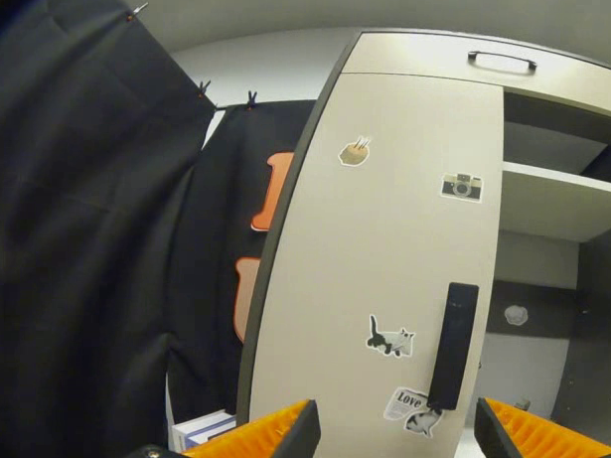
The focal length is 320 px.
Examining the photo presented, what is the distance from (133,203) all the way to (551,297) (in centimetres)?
119.1

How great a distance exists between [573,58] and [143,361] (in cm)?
146.3

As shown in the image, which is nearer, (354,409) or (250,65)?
(354,409)

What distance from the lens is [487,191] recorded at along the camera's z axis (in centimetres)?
32.6

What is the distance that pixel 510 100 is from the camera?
15.39 inches

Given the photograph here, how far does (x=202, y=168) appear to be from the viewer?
1.20m

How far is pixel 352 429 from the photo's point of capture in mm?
292

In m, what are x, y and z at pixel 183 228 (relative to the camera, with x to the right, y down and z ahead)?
(-0.454, -0.010, 1.112)

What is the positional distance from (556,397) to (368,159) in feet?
2.11

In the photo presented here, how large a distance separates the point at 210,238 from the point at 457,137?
903 millimetres

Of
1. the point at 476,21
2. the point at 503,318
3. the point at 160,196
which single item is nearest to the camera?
the point at 503,318

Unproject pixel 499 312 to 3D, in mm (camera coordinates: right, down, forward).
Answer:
(366, 185, 509)

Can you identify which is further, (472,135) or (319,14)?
(319,14)

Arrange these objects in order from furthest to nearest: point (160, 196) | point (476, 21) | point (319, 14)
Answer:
1. point (319, 14)
2. point (476, 21)
3. point (160, 196)

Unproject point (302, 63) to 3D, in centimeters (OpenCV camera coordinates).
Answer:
(-10.6, -129.6, 195.0)

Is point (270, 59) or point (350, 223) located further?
point (270, 59)

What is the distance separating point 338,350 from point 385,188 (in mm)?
221

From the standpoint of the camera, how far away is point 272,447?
0.10m

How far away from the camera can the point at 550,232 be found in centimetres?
47.7

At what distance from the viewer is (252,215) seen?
102.8 cm

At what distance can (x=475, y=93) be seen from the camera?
383 mm

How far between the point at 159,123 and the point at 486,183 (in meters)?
1.10

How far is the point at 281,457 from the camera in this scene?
0.294 ft
